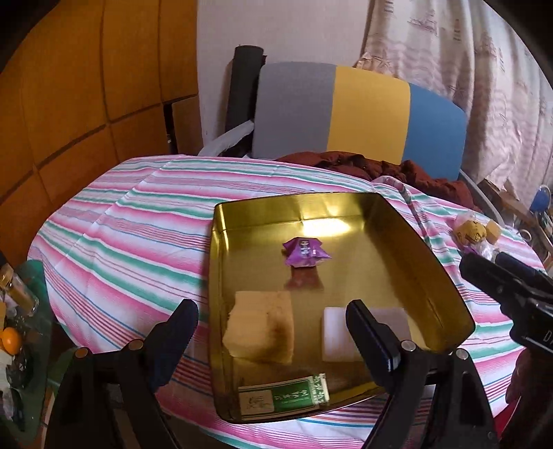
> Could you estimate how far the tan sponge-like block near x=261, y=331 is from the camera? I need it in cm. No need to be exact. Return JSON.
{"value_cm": 17}
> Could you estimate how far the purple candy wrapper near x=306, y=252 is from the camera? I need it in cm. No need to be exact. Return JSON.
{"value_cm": 25}
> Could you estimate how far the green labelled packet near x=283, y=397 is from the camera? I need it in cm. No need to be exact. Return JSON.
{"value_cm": 13}
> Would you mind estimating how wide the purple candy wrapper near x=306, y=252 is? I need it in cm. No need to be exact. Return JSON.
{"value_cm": 5}
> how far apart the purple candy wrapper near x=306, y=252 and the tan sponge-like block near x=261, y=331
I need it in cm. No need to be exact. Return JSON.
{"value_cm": 11}
